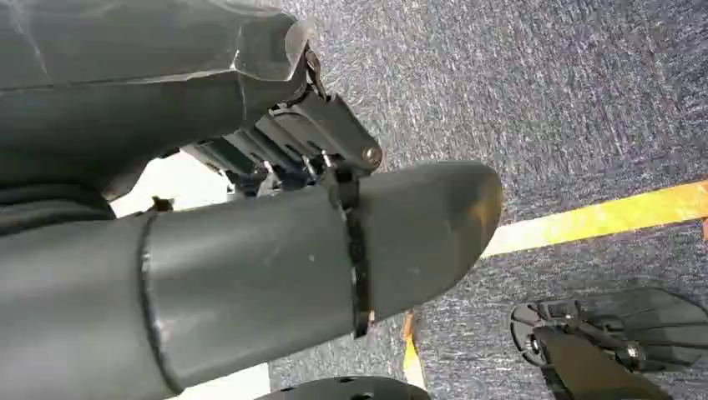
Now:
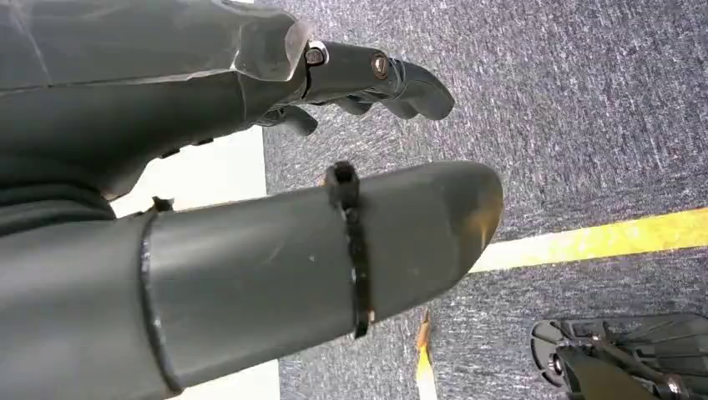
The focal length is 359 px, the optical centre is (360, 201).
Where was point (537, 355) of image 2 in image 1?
[516, 337]
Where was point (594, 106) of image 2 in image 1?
[560, 98]
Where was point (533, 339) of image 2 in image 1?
[513, 322]
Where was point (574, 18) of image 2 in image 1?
[538, 15]
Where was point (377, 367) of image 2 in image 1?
[366, 361]
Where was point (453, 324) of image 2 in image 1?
[437, 314]
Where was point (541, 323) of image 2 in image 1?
[519, 307]
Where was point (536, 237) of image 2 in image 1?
[511, 225]
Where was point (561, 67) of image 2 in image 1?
[528, 61]
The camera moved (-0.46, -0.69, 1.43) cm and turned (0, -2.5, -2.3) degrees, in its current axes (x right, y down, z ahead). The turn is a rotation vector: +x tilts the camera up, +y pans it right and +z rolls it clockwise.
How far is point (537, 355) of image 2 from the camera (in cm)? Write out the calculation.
Same point in image 1: (516, 337)
Lens distortion: small
Without the rotation = (516, 337) rotated by (0, 2.5, 2.3) degrees = (529, 346)
Parallax in y = 346 - 355 = -9 px, too small to triangulate
Estimated depth ≈ 51.7 cm
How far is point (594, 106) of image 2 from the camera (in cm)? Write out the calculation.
Same point in image 1: (560, 98)
Lens distortion: small
Without the rotation = (560, 98) rotated by (0, 2.5, 2.3) degrees = (585, 104)
Parallax in x = 585 - 594 = -9 px, too small to triangulate
Estimated depth ≈ 48.1 cm
